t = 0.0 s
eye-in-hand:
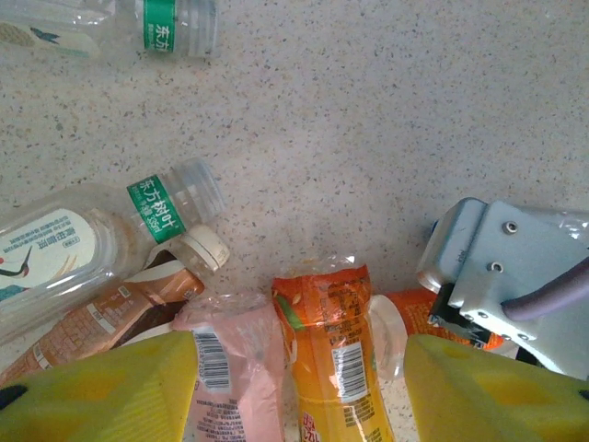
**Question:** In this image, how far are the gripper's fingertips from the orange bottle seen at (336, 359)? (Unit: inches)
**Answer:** 5.0

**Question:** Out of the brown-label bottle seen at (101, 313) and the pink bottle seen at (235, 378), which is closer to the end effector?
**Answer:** pink bottle

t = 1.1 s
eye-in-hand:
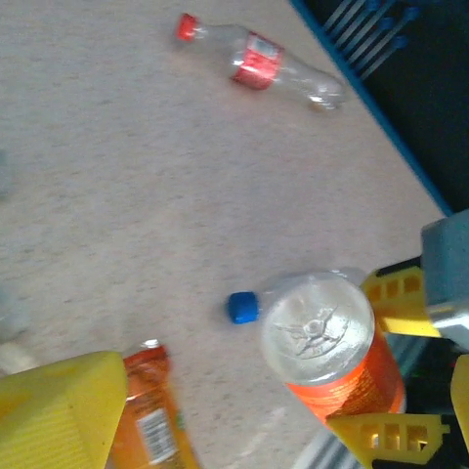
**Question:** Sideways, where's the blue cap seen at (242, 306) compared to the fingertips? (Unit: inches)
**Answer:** left: 1.7

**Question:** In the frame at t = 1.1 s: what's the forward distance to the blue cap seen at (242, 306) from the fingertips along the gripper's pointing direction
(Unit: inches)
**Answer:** 8.8

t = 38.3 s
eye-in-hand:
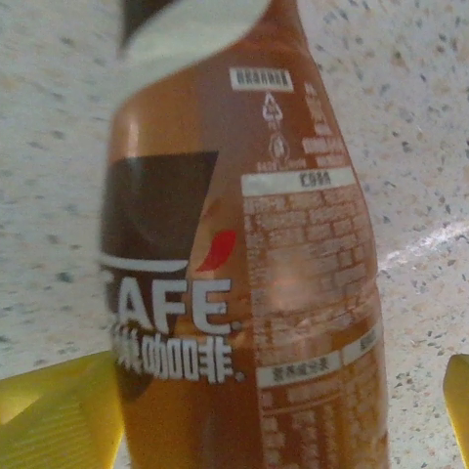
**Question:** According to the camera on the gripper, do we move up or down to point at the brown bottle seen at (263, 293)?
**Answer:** up

